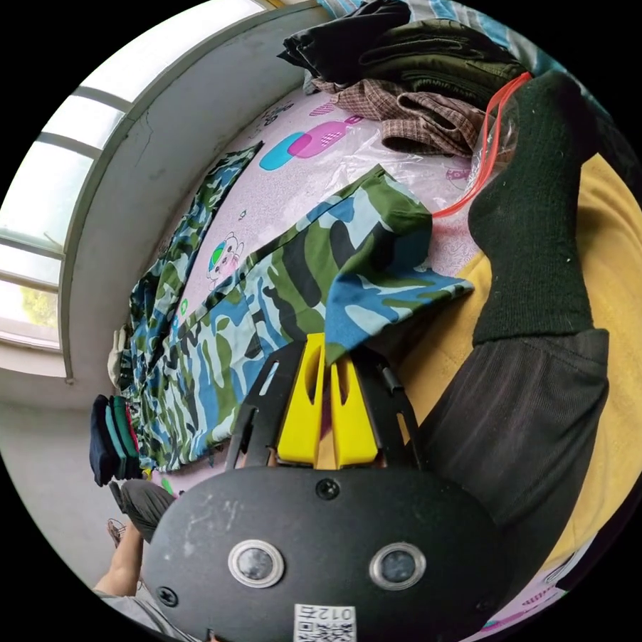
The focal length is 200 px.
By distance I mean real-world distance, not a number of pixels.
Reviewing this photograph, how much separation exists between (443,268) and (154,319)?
30.05 inches

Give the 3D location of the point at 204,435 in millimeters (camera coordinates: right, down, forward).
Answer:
(-240, 230, 326)

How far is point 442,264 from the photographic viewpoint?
0.648 feet

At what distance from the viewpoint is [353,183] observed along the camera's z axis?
0.270m

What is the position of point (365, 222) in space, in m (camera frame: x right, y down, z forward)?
(0.058, -0.130, 0.242)

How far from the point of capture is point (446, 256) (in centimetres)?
19.7

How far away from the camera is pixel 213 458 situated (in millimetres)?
320

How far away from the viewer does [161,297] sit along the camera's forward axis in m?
0.526

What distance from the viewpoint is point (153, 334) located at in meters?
0.518

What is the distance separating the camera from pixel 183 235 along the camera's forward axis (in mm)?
557

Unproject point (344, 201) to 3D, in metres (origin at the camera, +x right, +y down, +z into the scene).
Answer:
(0.035, -0.181, 0.272)

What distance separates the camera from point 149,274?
57.9 cm

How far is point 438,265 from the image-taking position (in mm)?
199
